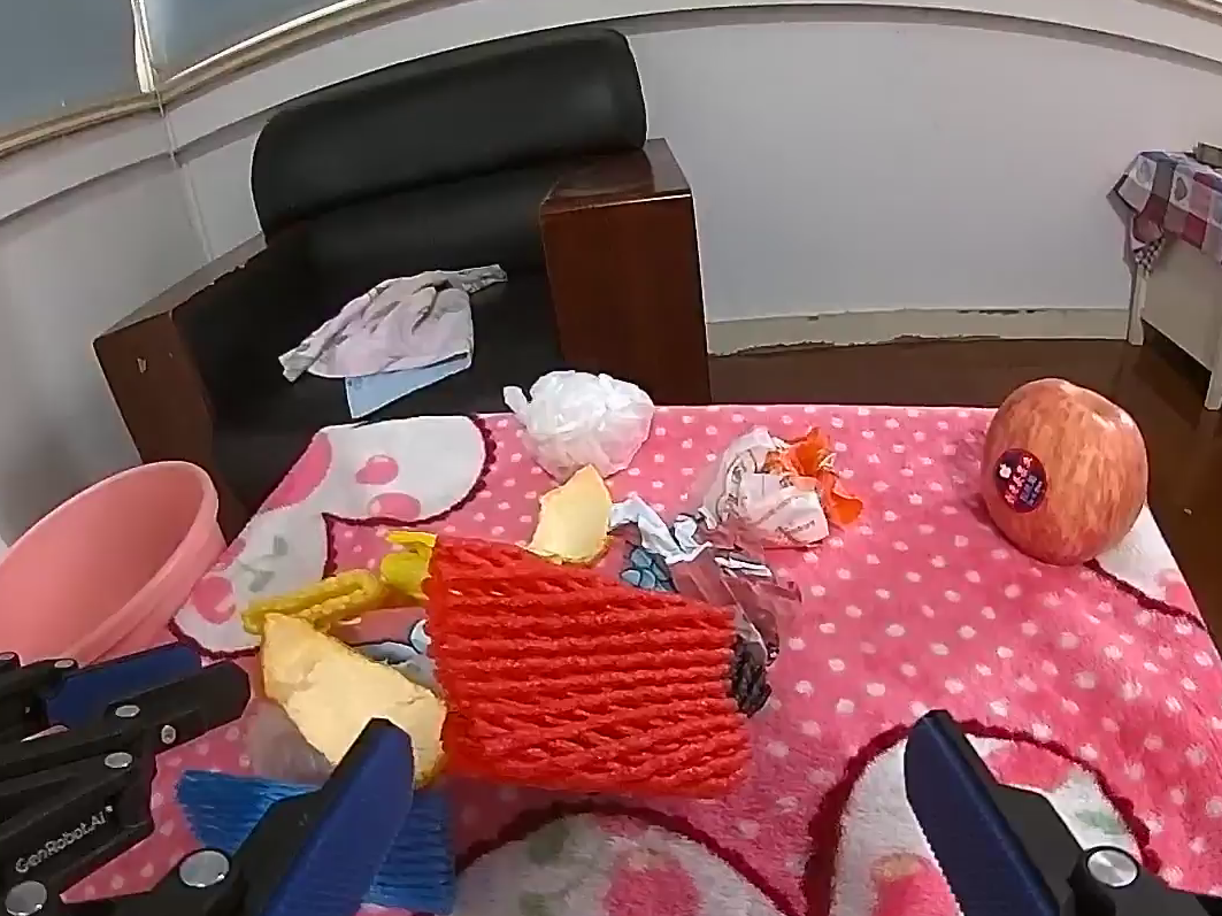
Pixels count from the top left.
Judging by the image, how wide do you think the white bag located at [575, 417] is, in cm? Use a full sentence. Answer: The white bag located at [575, 417] is approximately 6.9 centimeters in width.
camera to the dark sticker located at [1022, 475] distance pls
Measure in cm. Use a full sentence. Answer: The range from the camera to the dark sticker located at [1022, 475] is 27.3 centimeters.
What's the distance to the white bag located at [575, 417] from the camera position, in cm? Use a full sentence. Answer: The z-distance from the camera to the white bag located at [575, 417] is 34.9 centimeters.
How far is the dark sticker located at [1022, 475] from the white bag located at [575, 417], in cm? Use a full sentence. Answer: The dark sticker located at [1022, 475] and the white bag located at [575, 417] are 21.3 centimeters apart.
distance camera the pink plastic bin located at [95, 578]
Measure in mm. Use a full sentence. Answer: Seen from the camera, the pink plastic bin located at [95, 578] lies at a depth of 421 millimeters.
